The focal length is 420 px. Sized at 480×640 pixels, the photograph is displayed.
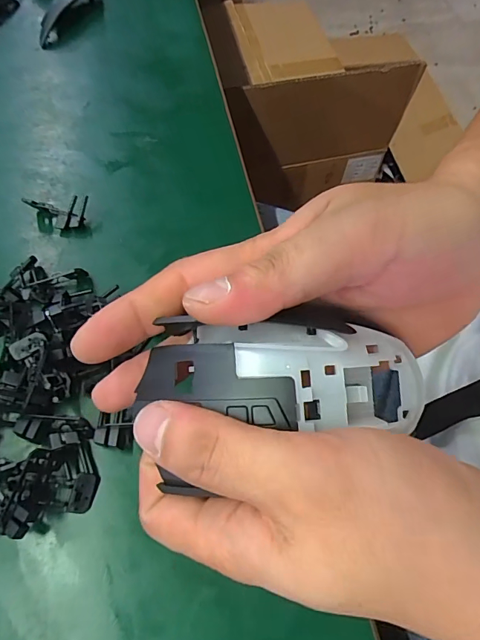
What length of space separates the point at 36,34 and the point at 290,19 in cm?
84.3

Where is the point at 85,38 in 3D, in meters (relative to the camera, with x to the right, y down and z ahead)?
(-0.153, -0.277, 0.411)

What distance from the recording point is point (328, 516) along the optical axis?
116 mm

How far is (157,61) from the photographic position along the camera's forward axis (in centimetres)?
40.0

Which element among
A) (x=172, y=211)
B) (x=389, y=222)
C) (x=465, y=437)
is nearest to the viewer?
(x=389, y=222)

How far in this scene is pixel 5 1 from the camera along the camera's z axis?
16.30 inches

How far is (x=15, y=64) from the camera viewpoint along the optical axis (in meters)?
0.38

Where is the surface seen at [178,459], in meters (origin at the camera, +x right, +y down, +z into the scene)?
(-0.020, 0.047, 0.139)

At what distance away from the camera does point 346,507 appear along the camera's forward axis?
11.5 centimetres

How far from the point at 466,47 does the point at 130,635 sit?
2.00 m

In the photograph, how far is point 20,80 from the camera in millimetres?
372

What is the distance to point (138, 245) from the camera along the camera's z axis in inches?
12.00

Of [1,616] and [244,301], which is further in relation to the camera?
[1,616]

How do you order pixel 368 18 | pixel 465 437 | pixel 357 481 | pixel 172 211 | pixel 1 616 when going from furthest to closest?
pixel 368 18
pixel 172 211
pixel 465 437
pixel 1 616
pixel 357 481

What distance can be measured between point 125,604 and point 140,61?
1.419 ft

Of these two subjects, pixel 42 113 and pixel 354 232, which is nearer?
pixel 354 232

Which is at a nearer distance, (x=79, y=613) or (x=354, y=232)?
(x=354, y=232)

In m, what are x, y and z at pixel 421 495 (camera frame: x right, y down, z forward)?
(0.051, 0.049, 0.117)

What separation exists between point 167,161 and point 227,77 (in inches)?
24.05

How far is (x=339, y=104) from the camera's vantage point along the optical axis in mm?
648

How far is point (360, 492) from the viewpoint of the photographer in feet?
0.38

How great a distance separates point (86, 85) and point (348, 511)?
40.9 cm

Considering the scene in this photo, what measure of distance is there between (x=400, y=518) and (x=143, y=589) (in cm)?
15.4
